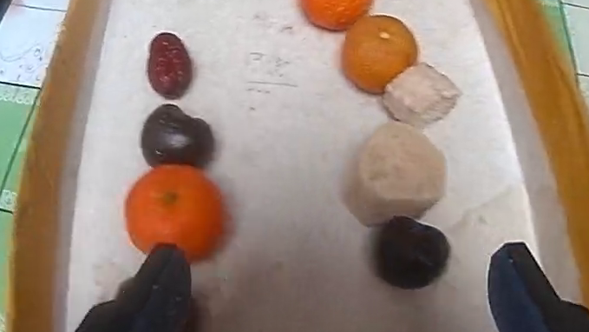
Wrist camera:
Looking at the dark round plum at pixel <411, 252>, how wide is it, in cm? 2.8 centimetres
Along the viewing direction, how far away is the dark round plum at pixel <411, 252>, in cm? 17.2 centimetres
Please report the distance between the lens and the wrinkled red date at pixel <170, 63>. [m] 0.210 metres
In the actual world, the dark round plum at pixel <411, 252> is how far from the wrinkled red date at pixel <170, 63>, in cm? 12.0 centimetres
